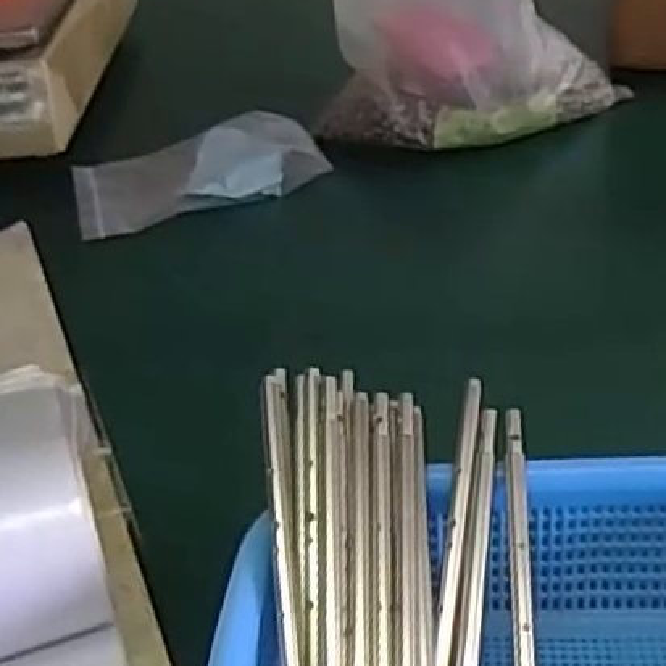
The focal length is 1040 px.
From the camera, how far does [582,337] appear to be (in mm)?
768

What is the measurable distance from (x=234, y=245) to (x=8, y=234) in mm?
156

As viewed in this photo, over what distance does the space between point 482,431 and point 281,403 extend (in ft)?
0.26

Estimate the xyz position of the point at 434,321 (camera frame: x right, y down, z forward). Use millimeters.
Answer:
(73, -8, 756)

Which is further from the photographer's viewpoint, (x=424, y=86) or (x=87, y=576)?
(x=424, y=86)

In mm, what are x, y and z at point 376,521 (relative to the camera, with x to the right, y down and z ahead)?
(16, 70, 383)

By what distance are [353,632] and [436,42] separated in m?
0.48

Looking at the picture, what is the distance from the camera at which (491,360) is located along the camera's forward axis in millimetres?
761

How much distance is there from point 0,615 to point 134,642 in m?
0.06

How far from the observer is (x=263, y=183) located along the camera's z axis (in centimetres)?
74.3

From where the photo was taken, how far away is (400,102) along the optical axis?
0.77 meters

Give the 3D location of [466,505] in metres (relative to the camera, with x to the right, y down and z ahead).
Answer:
(0.050, 0.065, 0.391)

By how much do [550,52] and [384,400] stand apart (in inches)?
16.41

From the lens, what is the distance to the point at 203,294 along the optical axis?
707 mm

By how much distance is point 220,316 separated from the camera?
71.0 cm

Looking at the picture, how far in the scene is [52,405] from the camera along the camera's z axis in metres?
0.48

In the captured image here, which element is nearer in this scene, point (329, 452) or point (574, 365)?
point (329, 452)

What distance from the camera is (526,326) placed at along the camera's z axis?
766mm

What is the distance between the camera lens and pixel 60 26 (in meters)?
0.80

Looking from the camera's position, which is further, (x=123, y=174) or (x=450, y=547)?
(x=123, y=174)

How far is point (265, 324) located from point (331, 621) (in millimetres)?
376
